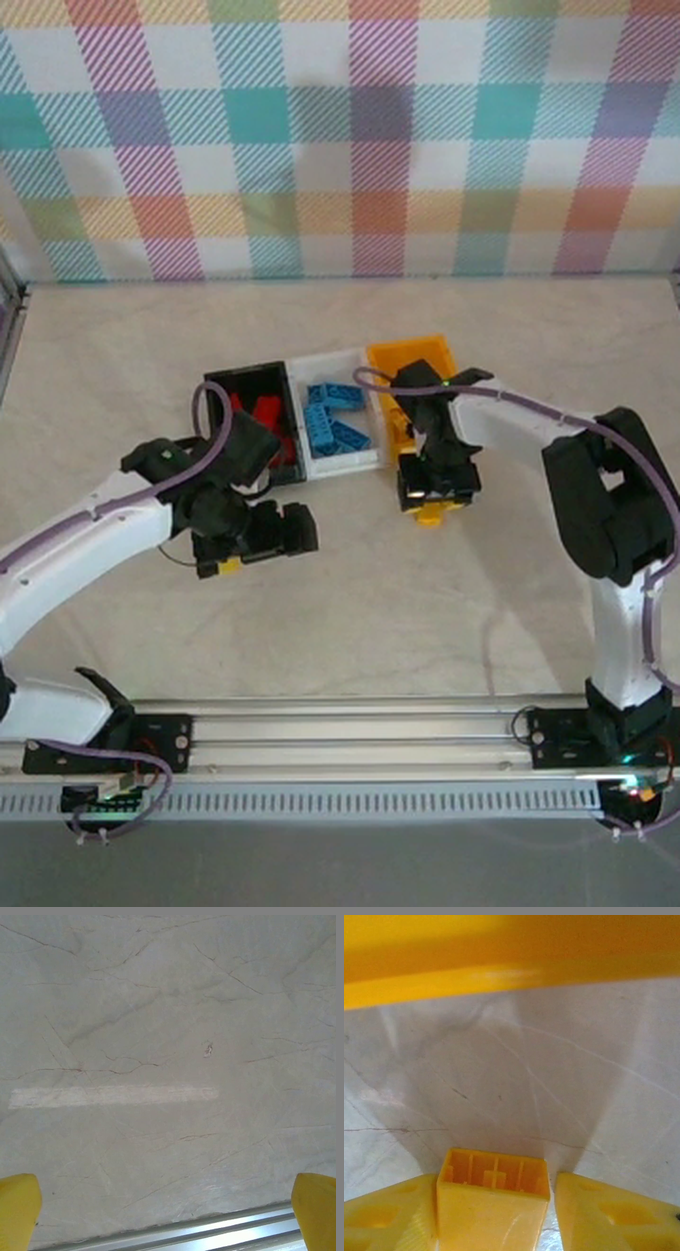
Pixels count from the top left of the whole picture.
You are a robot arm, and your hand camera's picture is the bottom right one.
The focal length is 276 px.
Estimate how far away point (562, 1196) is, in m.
0.079
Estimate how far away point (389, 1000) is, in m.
0.068
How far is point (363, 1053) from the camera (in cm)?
7.6
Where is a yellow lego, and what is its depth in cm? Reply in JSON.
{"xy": [491, 1195], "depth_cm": 7.6}
